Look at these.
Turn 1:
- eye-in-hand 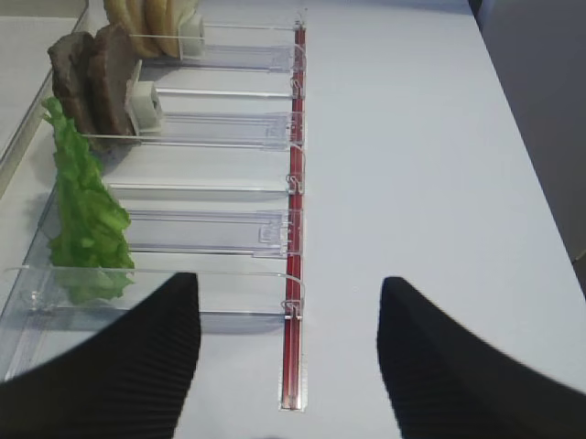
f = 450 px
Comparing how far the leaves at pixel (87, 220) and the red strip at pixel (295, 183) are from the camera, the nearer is the leaves.
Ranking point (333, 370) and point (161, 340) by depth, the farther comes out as point (333, 370).
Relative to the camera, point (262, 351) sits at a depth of 0.28 m.
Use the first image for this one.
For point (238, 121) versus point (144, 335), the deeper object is point (238, 121).
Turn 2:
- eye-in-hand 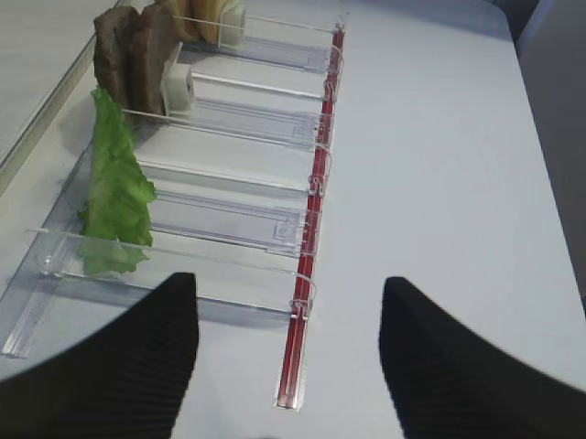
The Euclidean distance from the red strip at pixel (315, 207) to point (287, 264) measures 0.06 m.
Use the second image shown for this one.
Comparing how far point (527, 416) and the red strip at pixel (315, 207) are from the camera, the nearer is point (527, 416).
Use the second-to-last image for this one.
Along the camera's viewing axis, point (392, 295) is 0.11 m out.
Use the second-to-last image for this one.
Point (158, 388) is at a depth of 0.09 m.
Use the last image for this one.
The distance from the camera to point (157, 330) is 0.09 m.
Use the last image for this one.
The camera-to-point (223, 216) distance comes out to 0.34 m.
